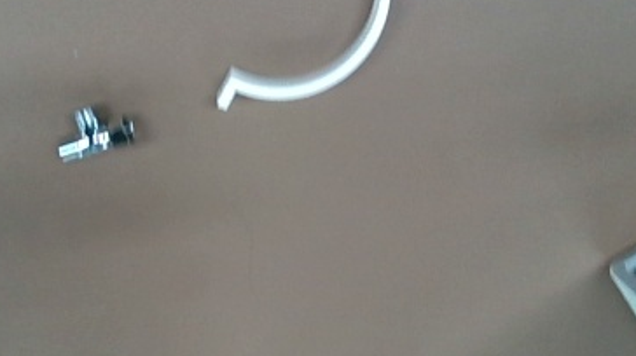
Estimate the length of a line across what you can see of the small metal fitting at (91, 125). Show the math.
Actual span: about 3.7 cm
Edge pixels: (86, 108), (100, 152)
Span in the image = sqrt((100 - 86)^2 + (152 - 108)^2) = 46 px
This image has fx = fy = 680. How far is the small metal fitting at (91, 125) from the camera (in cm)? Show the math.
Distance = focal length * actual span / span in the image = 680 * 3.7 / 46 = 54.7 cm
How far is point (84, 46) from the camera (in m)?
0.52
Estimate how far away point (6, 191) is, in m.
0.56
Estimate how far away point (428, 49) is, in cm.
51.8
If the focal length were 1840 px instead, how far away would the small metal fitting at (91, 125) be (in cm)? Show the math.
Distance = focal length * actual span / span in the image = 1840 * 3.7 / 46 = 148.0 cm
